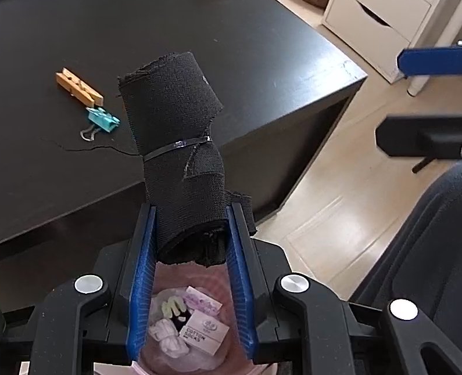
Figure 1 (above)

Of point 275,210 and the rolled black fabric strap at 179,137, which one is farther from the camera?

point 275,210

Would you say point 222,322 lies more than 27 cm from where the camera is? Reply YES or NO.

YES

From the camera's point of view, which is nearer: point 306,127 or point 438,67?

point 438,67

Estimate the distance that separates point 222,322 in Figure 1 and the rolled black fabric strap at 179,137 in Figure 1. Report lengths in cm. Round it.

51 cm

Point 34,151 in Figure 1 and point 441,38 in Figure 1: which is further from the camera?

point 441,38 in Figure 1

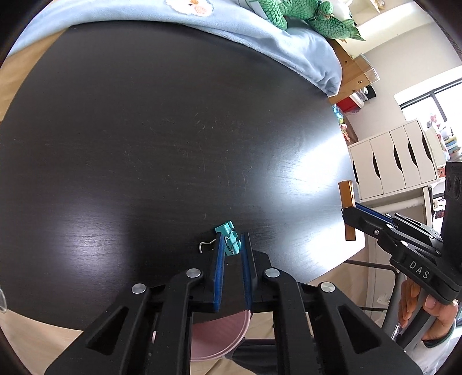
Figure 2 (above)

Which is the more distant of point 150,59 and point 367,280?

point 367,280

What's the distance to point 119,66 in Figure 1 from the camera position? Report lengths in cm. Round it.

35 cm

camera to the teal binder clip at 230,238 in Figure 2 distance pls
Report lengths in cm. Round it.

14 cm

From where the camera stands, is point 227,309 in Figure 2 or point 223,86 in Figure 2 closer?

point 227,309 in Figure 2

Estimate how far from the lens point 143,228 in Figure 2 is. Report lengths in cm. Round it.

11 cm

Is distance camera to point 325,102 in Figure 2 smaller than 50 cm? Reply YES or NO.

YES

